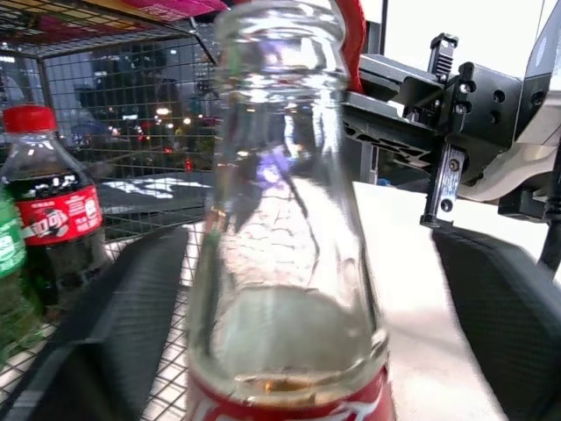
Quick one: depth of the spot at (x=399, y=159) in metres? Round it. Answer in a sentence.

That's 0.17m.

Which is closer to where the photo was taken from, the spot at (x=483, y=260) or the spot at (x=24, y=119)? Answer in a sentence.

The spot at (x=483, y=260) is closest.

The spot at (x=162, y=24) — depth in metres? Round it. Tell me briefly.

0.22m or so.

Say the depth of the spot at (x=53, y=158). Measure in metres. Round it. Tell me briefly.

Roughly 0.24m from the viewpoint.

